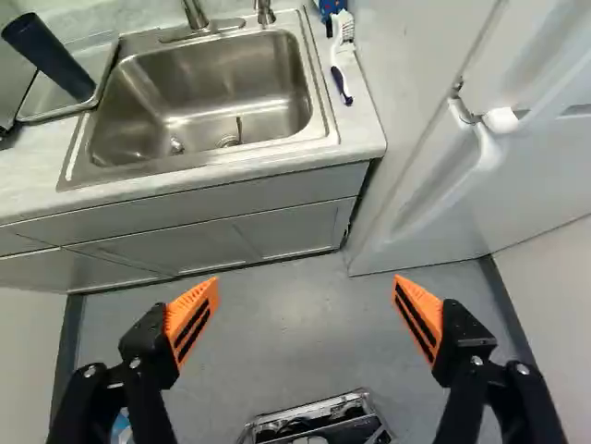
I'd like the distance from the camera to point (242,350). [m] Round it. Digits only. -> 1.11
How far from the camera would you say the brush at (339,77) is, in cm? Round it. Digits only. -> 50
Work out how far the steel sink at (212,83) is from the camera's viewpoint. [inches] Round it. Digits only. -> 28
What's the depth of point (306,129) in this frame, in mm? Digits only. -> 480
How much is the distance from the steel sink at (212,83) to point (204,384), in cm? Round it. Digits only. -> 128
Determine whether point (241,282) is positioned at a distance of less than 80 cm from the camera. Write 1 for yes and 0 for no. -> 0
